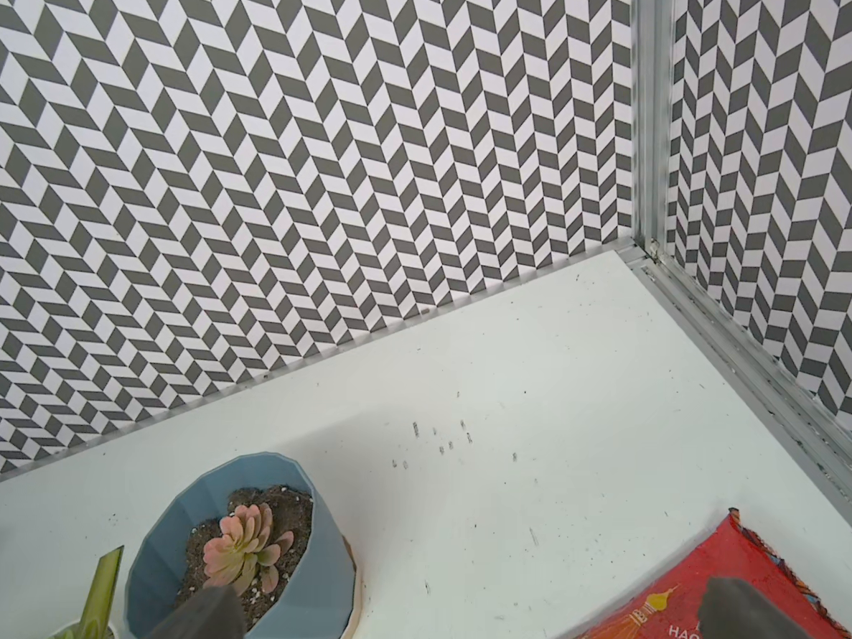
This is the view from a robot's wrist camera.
Operator: L/R offset to the pink succulent at [240, 553] from the tips? In m, please.
Robot: 0.133 meters left.
Operator: how much further does the gripper need to advance to be level with the pink succulent at [240, 553]
In m, please.
Robot: 0.159 meters.
